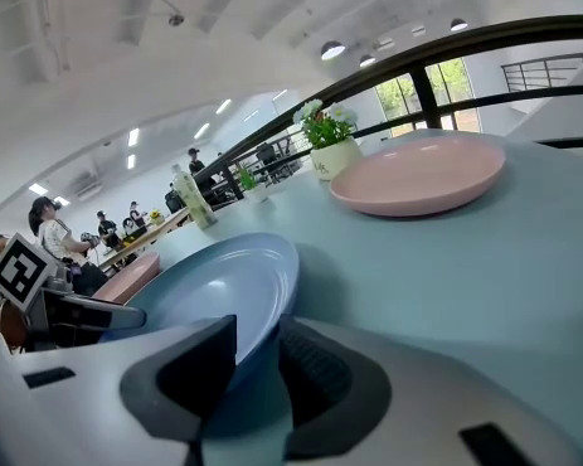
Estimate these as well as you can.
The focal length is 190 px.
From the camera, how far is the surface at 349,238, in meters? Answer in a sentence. The distance from the camera to the surface at 349,238 is 0.219m.
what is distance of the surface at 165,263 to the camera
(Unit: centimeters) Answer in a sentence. Along the camera's viewing axis, the surface at 165,263 is 42.7cm out.
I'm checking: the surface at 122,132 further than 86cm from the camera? Yes.
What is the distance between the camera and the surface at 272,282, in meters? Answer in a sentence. Along the camera's viewing axis, the surface at 272,282 is 0.164m out.
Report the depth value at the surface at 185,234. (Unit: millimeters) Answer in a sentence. Measured from the camera, the surface at 185,234 is 615mm away.
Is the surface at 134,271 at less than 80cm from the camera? Yes.
